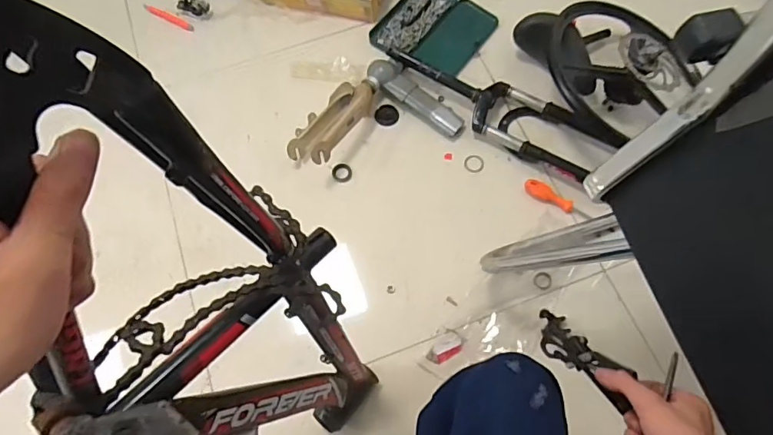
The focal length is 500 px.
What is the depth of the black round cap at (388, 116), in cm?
119.2
